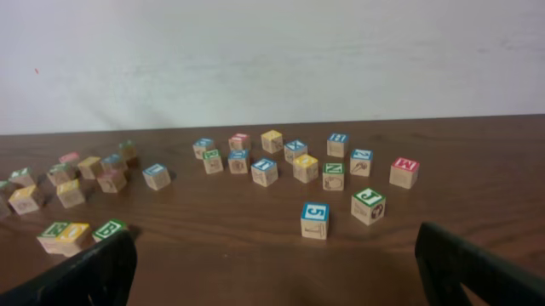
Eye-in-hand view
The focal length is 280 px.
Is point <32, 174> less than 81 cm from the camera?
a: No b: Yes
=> b
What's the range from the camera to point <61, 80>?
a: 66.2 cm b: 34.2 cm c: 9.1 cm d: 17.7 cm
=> a
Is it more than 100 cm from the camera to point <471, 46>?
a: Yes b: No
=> b
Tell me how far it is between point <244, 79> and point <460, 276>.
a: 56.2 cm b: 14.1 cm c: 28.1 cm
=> a
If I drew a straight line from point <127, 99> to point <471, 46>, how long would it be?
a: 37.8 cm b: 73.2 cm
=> b
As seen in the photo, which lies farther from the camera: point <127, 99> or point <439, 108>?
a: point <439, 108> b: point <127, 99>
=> b
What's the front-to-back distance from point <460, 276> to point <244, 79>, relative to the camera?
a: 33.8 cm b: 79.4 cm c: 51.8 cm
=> c
